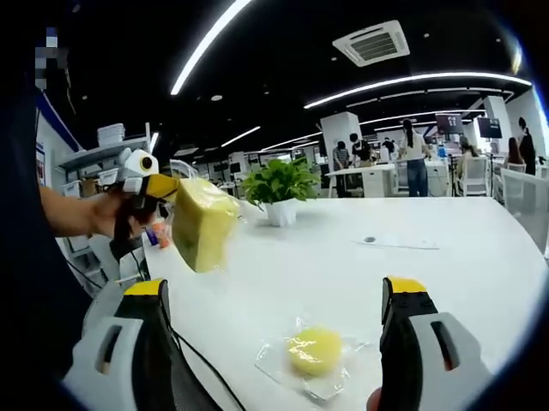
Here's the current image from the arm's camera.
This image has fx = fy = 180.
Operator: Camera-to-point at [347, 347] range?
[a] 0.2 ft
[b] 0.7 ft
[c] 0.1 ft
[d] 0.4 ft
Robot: [b] 0.7 ft
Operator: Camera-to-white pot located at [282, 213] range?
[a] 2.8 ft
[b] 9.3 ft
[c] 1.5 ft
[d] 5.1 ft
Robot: [a] 2.8 ft
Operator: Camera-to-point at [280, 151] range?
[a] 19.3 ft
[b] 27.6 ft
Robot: [a] 19.3 ft
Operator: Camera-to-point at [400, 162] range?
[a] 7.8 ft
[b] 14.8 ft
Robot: [a] 7.8 ft
